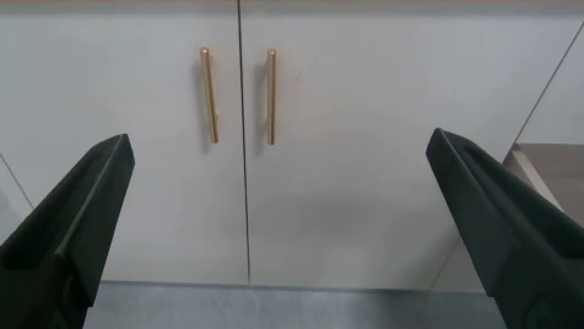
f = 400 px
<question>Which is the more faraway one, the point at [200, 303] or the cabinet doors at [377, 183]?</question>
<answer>The point at [200, 303]</answer>
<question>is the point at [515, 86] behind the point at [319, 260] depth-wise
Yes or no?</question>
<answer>No</answer>
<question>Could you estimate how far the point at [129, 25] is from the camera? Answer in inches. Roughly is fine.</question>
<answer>About 17 in</answer>
